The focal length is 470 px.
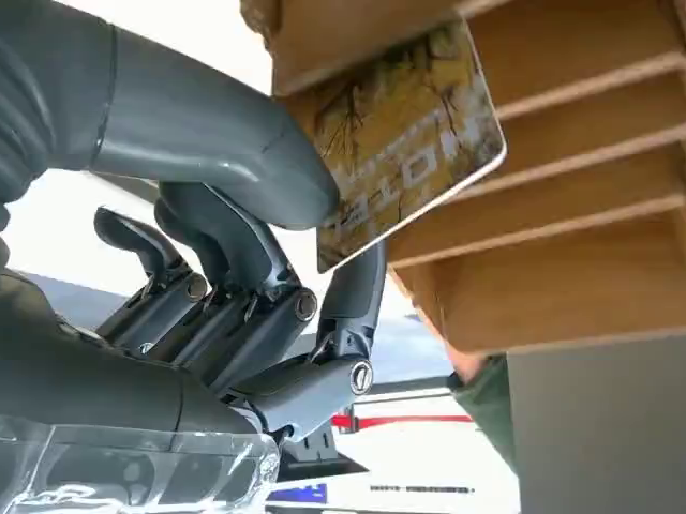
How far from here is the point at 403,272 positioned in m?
0.194

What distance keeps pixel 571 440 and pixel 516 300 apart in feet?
0.548

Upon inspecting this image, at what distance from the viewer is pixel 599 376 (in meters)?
0.330

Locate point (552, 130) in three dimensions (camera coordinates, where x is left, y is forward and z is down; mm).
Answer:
(-65, 145, -39)

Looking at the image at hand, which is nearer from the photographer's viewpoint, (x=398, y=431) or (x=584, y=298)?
(x=584, y=298)

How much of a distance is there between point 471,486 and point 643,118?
7724 millimetres

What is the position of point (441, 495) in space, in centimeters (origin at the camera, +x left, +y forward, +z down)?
(-148.0, 700.4, 361.3)

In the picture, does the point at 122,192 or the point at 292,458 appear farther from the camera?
the point at 292,458

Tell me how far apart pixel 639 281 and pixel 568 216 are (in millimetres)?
56

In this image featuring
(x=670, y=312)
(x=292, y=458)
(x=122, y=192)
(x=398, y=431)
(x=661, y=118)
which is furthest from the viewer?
(x=398, y=431)

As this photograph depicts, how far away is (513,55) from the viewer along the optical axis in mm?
138

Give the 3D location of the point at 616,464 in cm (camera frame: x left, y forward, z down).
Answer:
(-17.3, 29.4, 13.1)

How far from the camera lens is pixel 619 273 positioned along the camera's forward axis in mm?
191

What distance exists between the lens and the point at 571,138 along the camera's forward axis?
5.54 inches

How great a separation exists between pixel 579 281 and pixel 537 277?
0.055 feet

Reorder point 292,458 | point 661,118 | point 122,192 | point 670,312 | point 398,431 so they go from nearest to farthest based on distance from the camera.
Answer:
1. point 661,118
2. point 670,312
3. point 122,192
4. point 292,458
5. point 398,431

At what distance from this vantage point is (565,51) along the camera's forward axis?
0.426ft

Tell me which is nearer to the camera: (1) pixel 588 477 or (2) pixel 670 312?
(2) pixel 670 312

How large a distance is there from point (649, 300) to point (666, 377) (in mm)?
172

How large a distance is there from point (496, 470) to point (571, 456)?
7.332 metres

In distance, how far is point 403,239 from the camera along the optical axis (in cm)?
18.6

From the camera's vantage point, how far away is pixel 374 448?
7778 millimetres

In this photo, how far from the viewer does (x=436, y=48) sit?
12.1 cm
